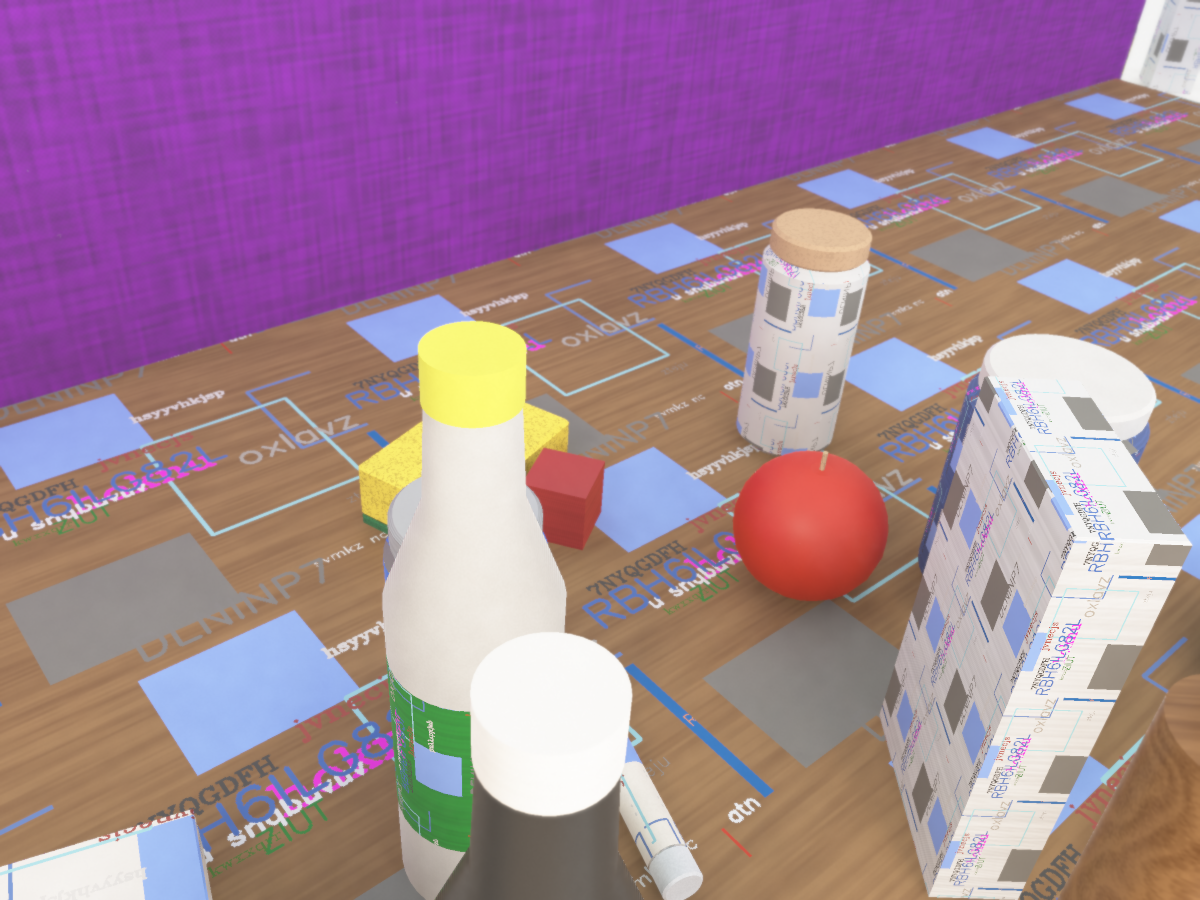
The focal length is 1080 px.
> Let me know the depth of the bottle at <460, 582>.
Roughly 32.4 centimetres.
> Let me know the depth of the cube at <567, 495>.
Roughly 56.8 centimetres.
> Let me know the depth of the spot at pixel <381, 672>.
Roughly 50.7 centimetres.
> Let me know the depth of the jar at <803, 330>.
Roughly 60.9 centimetres.
> Let me know the depth of the spot at pixel <991, 879>.
Roughly 42.1 centimetres.
> Let me know the depth of the box at <1022, 631>.
Roughly 35.3 centimetres.
